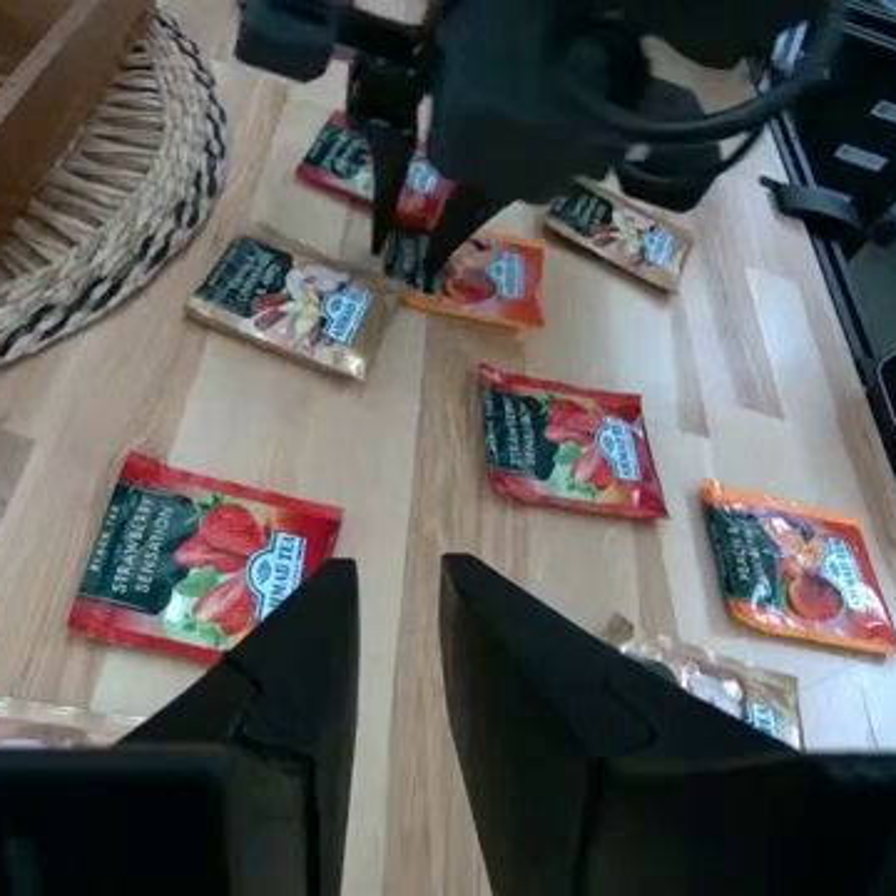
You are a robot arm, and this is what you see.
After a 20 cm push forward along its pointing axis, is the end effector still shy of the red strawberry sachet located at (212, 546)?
no
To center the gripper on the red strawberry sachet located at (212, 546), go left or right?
Left, that's it.
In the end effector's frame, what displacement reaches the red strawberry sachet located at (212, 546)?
It's 4.9 cm left, 6.1 cm down and 13.9 cm forward.
